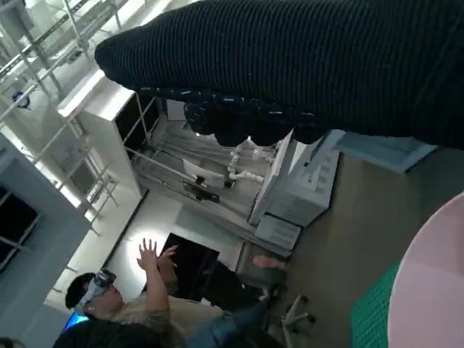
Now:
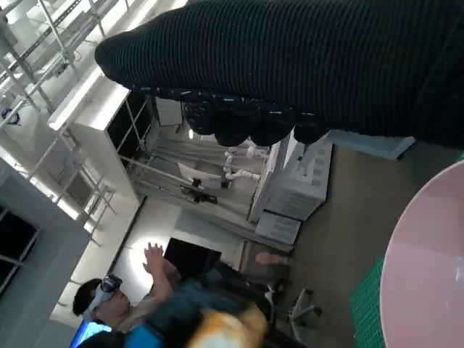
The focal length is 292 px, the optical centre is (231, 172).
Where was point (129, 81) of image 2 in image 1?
on the gripper
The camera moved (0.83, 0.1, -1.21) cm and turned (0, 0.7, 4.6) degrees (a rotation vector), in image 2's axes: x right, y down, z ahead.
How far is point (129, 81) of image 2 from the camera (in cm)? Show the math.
Same point in image 1: it moves with the camera, so can't triangulate
Depth ≈ 10.5 cm
